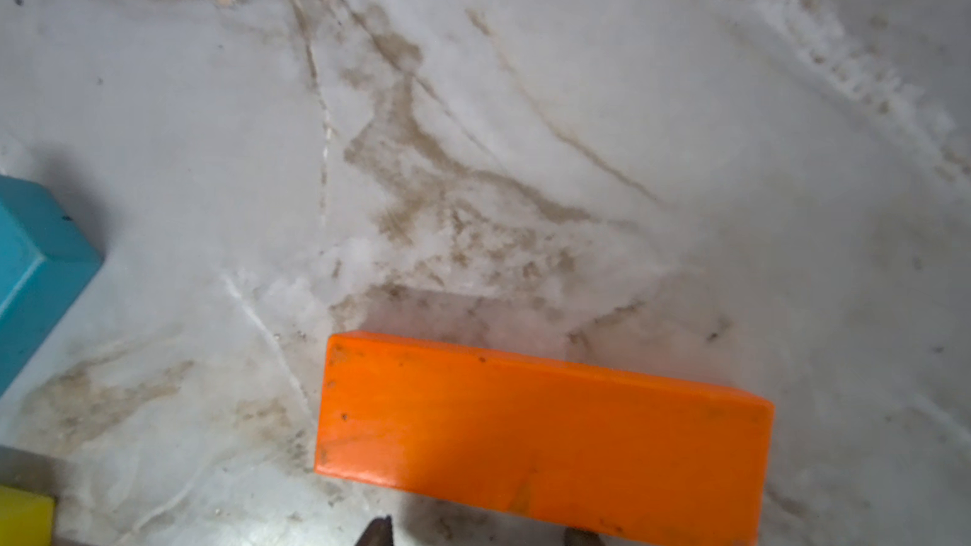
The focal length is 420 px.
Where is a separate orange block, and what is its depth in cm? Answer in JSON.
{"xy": [620, 453], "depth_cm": 8.0}
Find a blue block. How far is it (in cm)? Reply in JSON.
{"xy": [3, 267], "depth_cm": 10.3}
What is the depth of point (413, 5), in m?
0.102
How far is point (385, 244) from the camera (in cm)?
10.3
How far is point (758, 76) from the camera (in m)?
0.091
